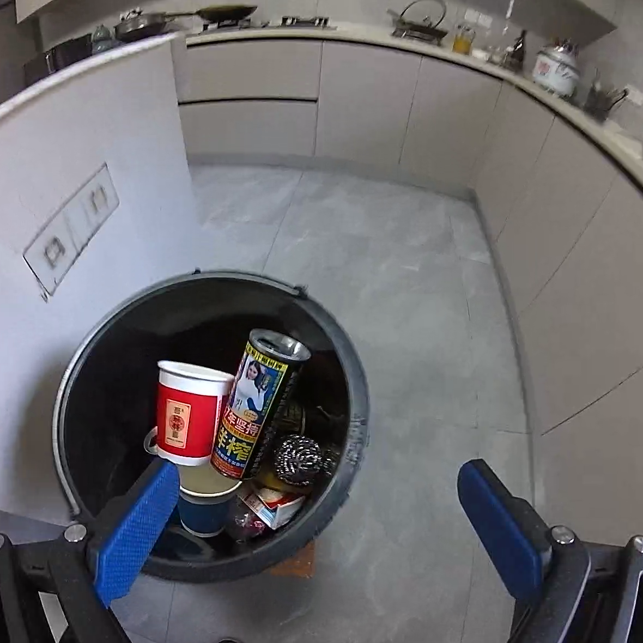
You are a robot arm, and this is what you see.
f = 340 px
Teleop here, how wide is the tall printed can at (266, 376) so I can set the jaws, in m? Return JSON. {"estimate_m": 0.047}
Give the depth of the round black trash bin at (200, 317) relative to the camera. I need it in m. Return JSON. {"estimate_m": 0.295}
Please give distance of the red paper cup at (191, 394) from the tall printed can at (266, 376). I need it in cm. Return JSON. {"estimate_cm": 6.4}
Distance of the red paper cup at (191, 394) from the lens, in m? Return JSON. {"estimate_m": 0.255}
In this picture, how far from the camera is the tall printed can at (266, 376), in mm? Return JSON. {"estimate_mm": 254}
